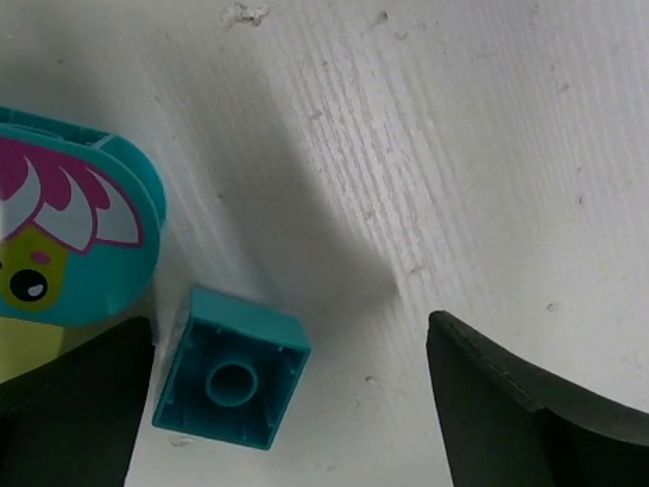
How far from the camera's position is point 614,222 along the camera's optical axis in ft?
0.575

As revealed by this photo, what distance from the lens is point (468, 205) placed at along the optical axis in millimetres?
162

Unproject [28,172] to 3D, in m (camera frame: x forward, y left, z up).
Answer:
(0.103, 0.057, 0.014)

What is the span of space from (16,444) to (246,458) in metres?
0.102

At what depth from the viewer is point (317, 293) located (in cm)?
15.9

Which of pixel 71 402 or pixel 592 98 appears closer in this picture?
pixel 71 402

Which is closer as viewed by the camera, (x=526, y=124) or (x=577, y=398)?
(x=577, y=398)

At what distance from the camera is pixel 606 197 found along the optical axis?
0.172m

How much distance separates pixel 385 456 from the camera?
18.1 cm

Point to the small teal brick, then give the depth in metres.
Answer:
(229,366), 0.142 metres

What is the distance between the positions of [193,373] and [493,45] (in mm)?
117

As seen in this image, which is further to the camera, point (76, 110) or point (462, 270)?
point (462, 270)

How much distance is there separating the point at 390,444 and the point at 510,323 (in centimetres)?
5.5

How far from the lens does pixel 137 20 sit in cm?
12.9

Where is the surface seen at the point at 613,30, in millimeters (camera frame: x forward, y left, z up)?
(157, -81, 60)

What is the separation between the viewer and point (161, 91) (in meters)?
0.134

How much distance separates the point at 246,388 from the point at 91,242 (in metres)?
0.055

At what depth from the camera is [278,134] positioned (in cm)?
14.4
